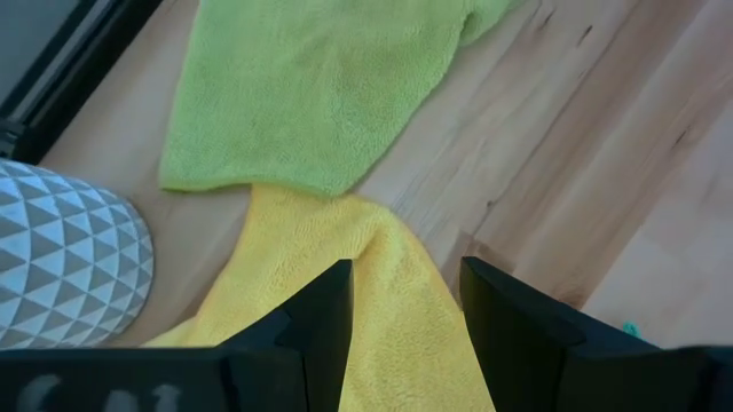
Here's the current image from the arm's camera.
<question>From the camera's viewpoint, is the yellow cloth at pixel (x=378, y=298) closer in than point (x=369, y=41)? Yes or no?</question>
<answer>Yes</answer>
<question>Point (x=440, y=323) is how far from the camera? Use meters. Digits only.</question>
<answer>0.231</answer>
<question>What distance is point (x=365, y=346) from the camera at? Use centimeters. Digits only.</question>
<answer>23.5</answer>
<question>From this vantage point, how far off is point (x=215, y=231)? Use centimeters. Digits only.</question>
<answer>27.4</answer>
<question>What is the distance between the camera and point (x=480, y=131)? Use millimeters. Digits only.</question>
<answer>249</answer>
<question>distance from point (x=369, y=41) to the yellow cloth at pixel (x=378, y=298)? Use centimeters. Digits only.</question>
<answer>18.5</answer>
